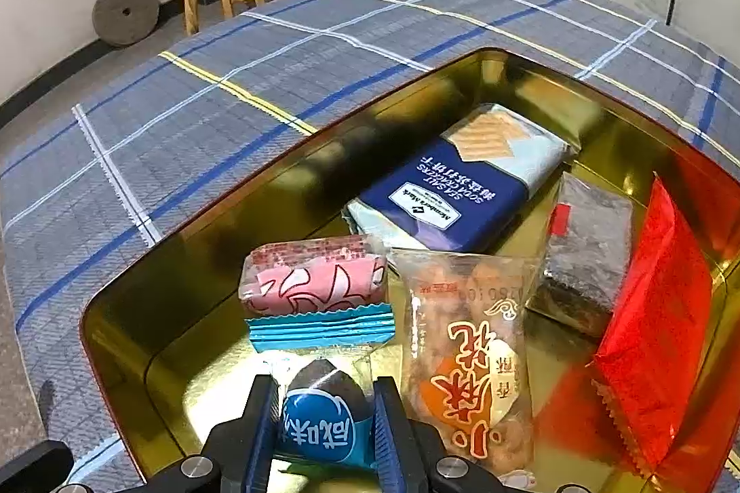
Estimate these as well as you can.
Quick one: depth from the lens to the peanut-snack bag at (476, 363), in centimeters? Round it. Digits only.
12

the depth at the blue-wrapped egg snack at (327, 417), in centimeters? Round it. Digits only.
10

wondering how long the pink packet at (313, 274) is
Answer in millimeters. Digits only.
49

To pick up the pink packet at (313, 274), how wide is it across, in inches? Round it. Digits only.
1

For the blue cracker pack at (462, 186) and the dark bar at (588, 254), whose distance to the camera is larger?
blue cracker pack

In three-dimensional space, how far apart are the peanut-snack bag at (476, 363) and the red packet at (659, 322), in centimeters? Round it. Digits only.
7

